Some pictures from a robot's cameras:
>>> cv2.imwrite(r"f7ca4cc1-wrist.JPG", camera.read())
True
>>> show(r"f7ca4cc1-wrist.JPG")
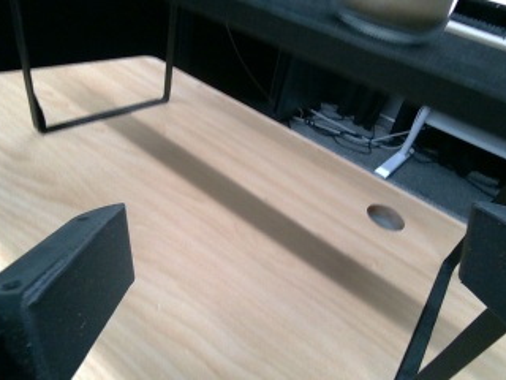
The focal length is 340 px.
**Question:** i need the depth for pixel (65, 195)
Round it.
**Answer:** 12 inches.

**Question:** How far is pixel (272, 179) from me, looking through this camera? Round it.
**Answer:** 16 inches.

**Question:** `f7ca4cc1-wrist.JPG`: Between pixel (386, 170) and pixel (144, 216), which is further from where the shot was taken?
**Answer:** Pixel (386, 170).

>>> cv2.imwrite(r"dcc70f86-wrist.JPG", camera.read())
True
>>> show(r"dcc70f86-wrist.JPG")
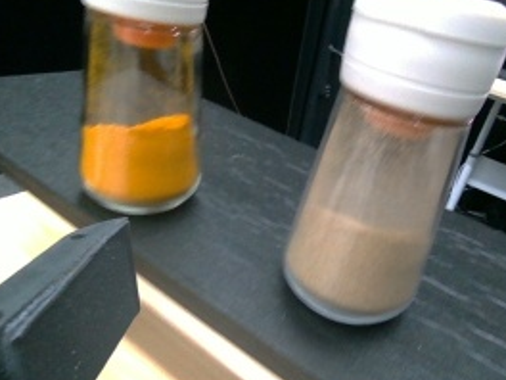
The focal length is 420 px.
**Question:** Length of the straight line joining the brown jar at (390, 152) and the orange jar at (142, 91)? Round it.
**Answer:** 4 inches.

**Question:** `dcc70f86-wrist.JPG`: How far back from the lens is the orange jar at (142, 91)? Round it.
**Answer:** 7 inches.

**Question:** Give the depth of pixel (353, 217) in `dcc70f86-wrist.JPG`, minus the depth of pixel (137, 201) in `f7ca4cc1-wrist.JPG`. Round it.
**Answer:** -7 inches.

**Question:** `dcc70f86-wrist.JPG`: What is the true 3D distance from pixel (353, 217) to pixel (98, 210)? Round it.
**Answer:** 5 inches.

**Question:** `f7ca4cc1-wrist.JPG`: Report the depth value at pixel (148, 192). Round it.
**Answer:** 14 inches.

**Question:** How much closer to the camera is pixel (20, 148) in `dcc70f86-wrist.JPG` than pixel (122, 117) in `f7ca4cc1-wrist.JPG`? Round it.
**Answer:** 8 inches.

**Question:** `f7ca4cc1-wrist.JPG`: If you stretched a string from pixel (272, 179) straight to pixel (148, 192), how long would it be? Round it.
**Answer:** 6 inches.

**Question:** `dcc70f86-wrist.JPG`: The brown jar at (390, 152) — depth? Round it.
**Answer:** 5 inches.

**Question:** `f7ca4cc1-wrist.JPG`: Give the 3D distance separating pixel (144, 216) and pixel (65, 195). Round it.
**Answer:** 3 inches.

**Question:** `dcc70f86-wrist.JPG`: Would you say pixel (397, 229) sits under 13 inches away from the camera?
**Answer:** Yes.

